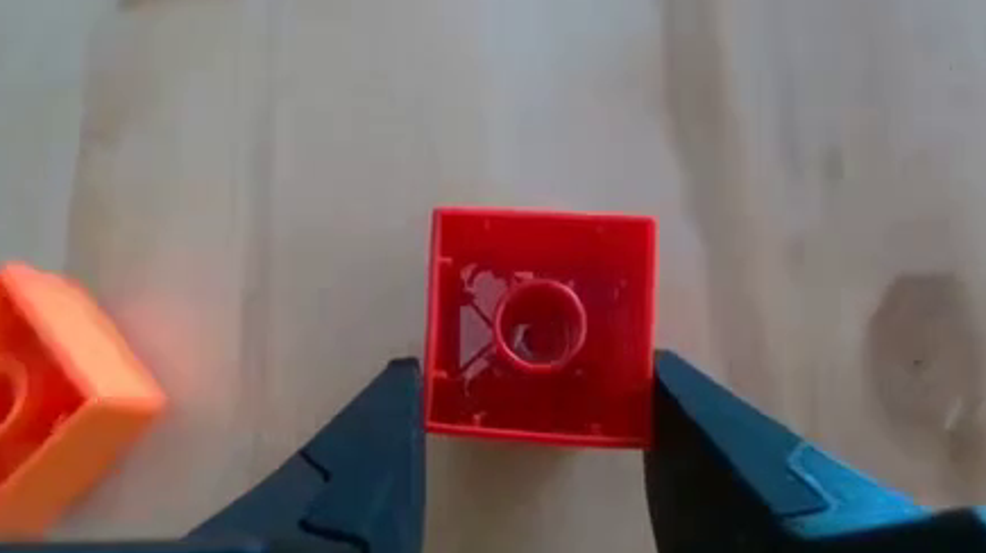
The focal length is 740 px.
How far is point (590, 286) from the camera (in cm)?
9.7
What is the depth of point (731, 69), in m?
0.134
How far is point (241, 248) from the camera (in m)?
0.143
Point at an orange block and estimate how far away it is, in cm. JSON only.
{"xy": [12, 397], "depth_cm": 12.2}
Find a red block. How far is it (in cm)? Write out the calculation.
Location: (538, 325)
Endpoints: (535, 439), (545, 211)
Apparent size = sqrt((545 - 535)^2 + (439 - 211)^2) = 228 px
True size ≈ 3.0 cm
Depth = focal length * true size / apparent size = 740 * 3.0 / 228 = 9.7 cm
